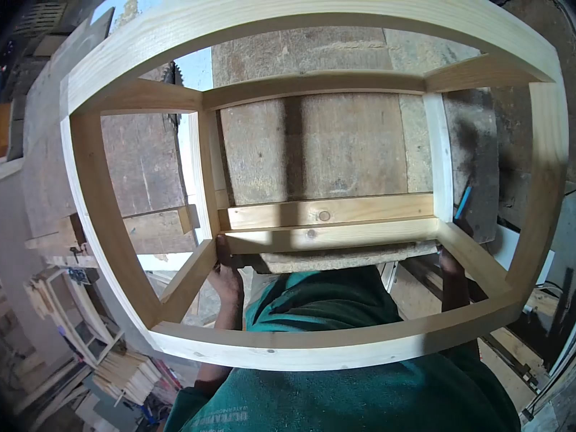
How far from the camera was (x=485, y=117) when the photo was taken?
11.61 inches

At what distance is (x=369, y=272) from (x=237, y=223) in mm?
314

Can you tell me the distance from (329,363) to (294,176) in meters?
0.29

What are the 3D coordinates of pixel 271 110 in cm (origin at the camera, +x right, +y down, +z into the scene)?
(-2.9, -17.9, 35.1)

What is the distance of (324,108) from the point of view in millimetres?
341

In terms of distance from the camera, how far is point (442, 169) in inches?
11.69

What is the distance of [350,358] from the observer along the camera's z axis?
0.505ft

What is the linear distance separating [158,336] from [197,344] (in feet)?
0.16

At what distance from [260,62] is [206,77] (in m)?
0.10

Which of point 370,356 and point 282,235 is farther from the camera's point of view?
point 282,235

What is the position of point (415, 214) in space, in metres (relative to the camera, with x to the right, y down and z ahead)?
(0.224, -0.004, 0.352)

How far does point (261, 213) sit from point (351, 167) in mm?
172

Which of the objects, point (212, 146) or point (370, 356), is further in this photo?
point (212, 146)

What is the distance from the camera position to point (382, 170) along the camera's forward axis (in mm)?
358

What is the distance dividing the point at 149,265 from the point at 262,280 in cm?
30.4

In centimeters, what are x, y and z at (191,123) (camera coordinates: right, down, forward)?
(-16.0, -15.2, 32.3)

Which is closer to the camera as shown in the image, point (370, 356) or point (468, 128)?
point (370, 356)

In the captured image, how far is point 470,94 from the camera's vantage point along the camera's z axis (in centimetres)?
29.2

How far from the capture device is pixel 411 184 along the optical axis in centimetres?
36.0

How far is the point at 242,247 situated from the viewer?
381 millimetres

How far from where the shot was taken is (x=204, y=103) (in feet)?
1.12
